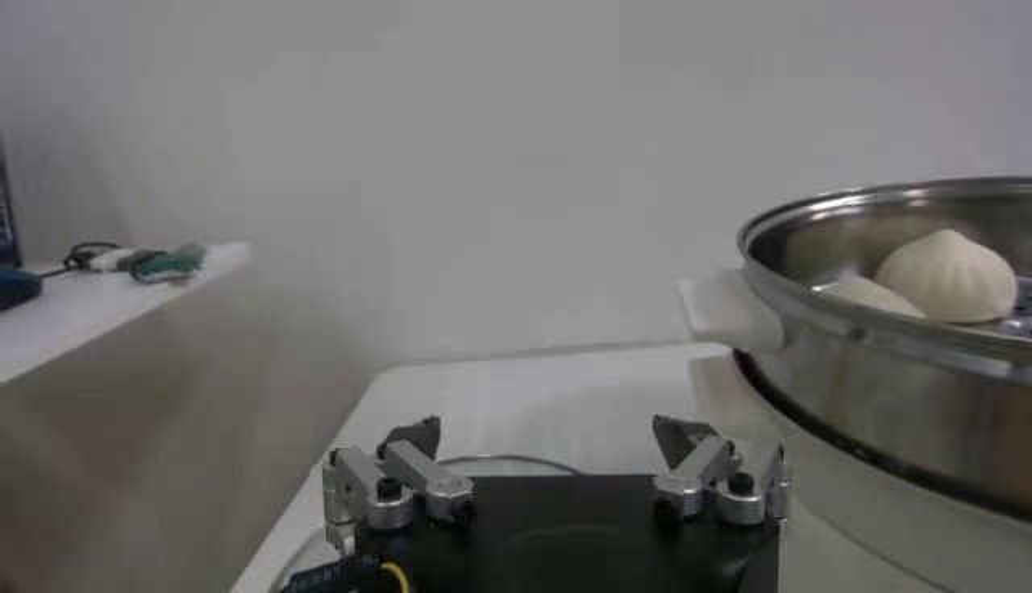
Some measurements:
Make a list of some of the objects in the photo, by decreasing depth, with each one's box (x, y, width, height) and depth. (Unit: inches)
dark blue object: [0, 269, 42, 42]; 17.9 in
white steamed bun: [876, 229, 141, 93]; 13.4 in
white steamed bun: [819, 274, 105, 43]; 11.7 in
silver metal steamer pot: [680, 177, 352, 414]; 8.7 in

